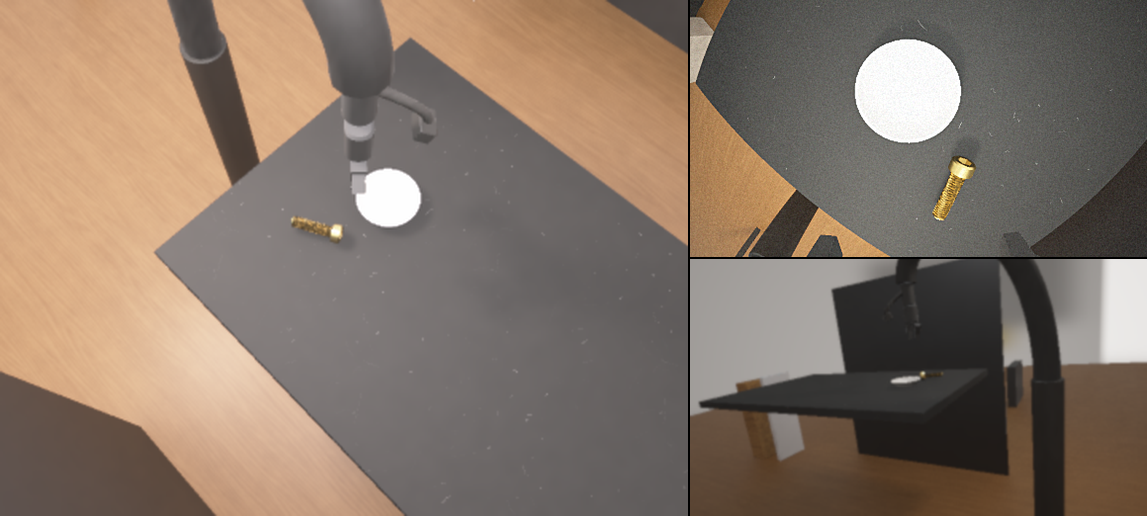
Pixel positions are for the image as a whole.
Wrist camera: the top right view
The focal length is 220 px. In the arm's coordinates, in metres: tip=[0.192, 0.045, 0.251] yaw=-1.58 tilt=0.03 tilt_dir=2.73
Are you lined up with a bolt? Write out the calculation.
Bolt: pixel (953, 185)
Going straight down, the gripper lands at: (919, 135)
Error right in the picture ≈ 0.038 m
Error up in the picture ≈ -0.054 m
Picture right, in the arm's axes = (cos(yaw), sin(yaw)) = (cos(-1.58), sin(-1.58)) = (-0.009, -1.000)
Picture up, in the arm's axes = (-sin(yaw), cos(yaw)) = (1.000, -0.009)
Move = error right × picture right + error up × picture up = 0.038 × (-0.009, -1.000) + (-0.054) × (1.000, -0.009) = (-0.054, -0.038) m
New position = tip + move = (0.192, 0.045) + (-0.054, -0.038) = (0.138, 0.007) m
Distance to move = √((-0.054)² + (-0.038)²) = 0.066 m
Lined up (within 0.02 m)? 0.066 ≥ 0.02, so no
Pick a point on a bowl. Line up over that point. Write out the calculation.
Bowl: pixel (908, 91)
Going straight down, the gripper lands at: (919, 135)
Error right in the picture ≈ -0.011 m
Error up in the picture ≈ 0.051 m
Picture right, in the arm's axes = (cos(yaw), sin(yaw)) = (cos(-1.58), sin(-1.58)) = (-0.009, -1.000)
Picture up, in the arm's axes = (-sin(yaw), cos(yaw)) = (1.000, -0.009)
Move = error right × picture right + error up × picture up = -0.011 × (-0.009, -1.000) + 0.051 × (1.000, -0.009) = (0.051, 0.011) m
New position = tip + move = (0.192, 0.045) + (0.051, 0.011) = (0.243, 0.056) m
Distance to move = √(0.051² + 0.011²) = 0.052 m
Lined up already (within 0.02 m)? 0.052 ≥ 0.02, so no
